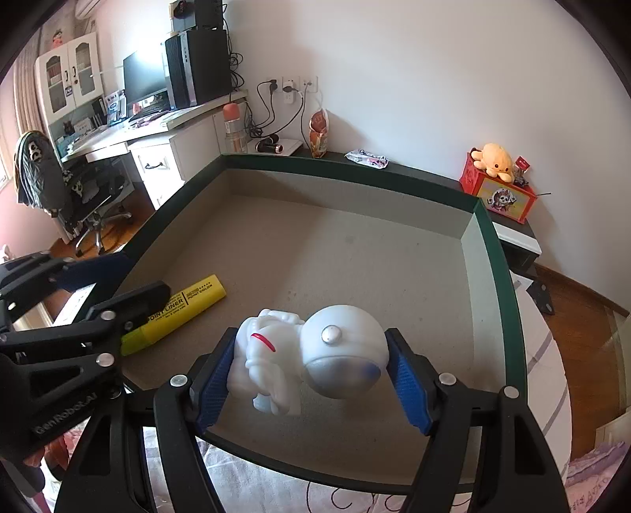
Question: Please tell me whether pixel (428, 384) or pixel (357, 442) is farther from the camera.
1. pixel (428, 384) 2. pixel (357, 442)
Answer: 2

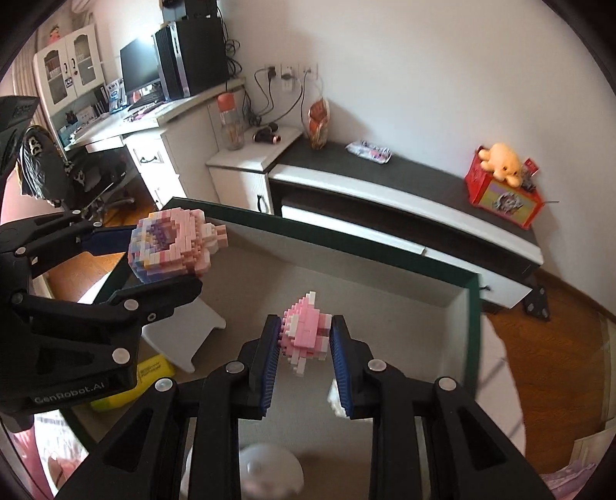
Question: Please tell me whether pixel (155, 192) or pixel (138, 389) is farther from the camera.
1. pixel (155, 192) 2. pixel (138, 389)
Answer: 1

